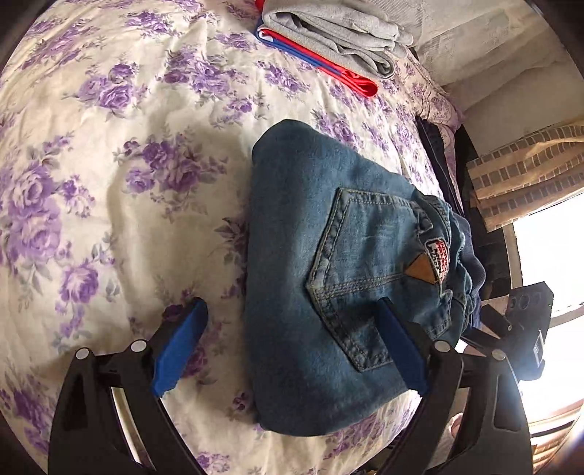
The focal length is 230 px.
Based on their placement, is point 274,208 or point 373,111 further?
point 373,111

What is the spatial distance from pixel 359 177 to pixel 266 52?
0.205 m

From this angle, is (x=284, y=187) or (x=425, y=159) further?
(x=425, y=159)

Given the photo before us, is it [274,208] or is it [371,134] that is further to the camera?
[371,134]

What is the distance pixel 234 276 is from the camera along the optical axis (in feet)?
0.394

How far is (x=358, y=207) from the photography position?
0.398 feet

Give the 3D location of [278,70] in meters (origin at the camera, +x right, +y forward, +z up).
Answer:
(-0.012, 0.195, 0.186)

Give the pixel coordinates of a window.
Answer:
(547, 263)

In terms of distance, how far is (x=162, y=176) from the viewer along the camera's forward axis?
0.347 feet

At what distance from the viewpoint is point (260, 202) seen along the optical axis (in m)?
0.108

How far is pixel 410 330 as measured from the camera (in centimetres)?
8.1

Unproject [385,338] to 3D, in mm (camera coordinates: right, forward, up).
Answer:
(48, 98, -49)

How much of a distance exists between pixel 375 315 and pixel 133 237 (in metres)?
0.133

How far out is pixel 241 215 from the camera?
131 millimetres

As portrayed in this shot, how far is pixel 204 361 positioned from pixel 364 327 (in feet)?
0.285

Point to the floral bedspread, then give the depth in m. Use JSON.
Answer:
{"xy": [110, 182], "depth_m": 0.085}

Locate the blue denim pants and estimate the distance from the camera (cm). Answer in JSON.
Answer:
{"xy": [327, 277], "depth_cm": 10.6}

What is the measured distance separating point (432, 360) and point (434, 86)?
916 mm

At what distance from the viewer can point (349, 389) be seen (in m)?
0.095

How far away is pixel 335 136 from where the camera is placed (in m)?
0.223
